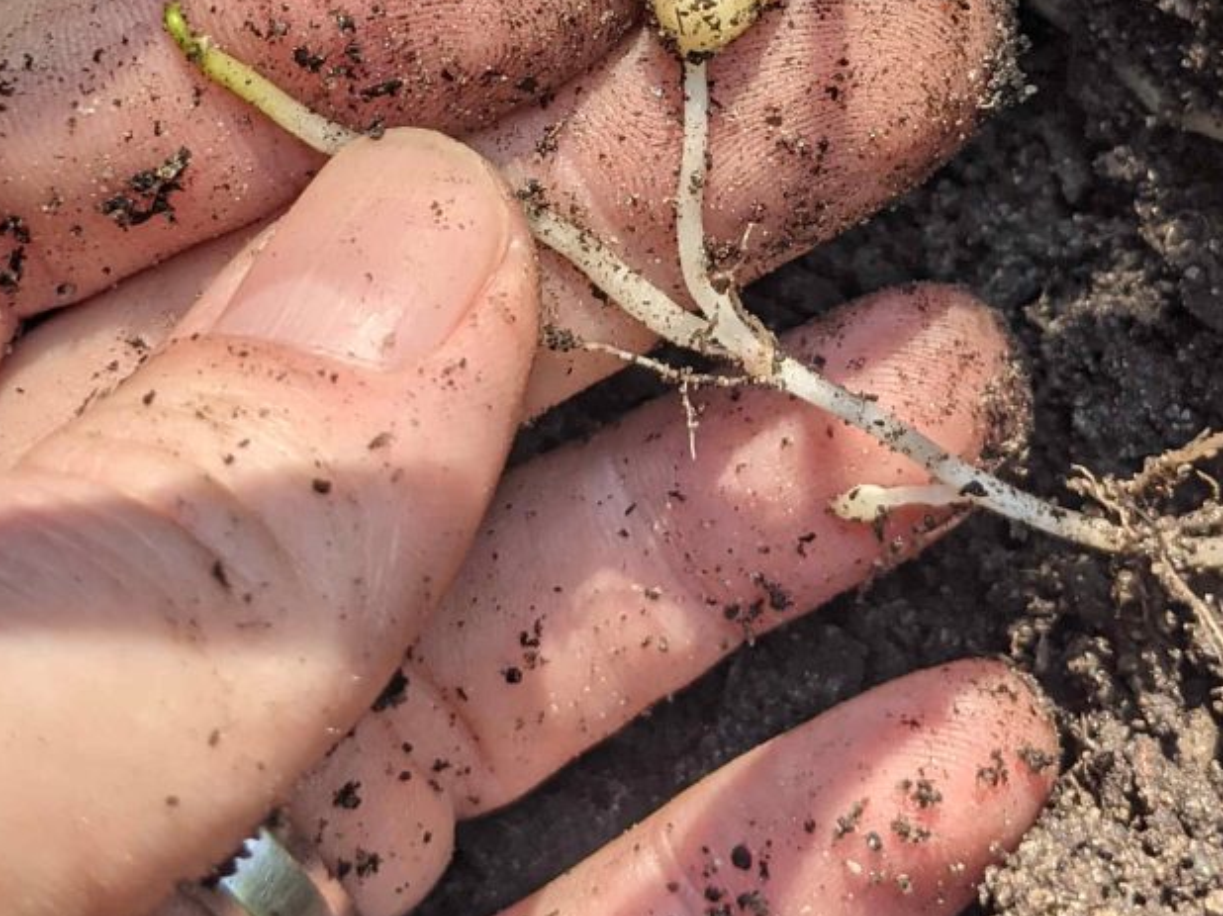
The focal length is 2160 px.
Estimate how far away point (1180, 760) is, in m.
0.146
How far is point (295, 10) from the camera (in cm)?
14.8
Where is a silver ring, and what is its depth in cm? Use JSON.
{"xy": [285, 911], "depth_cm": 15.2}
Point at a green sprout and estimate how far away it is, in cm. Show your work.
Pixel: (703, 18)
Endpoints: (177, 8), (1190, 564)
Span in the image = sqrt((1190 - 177)**2 + (564 - 8)**2) = 1156 px
Physical span ~ 7.8 cm
Distance from the camera = focal length * physical span / span in the image = 2160 * 7.8 / 1156 = 14.6 cm
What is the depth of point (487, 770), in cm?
16.2
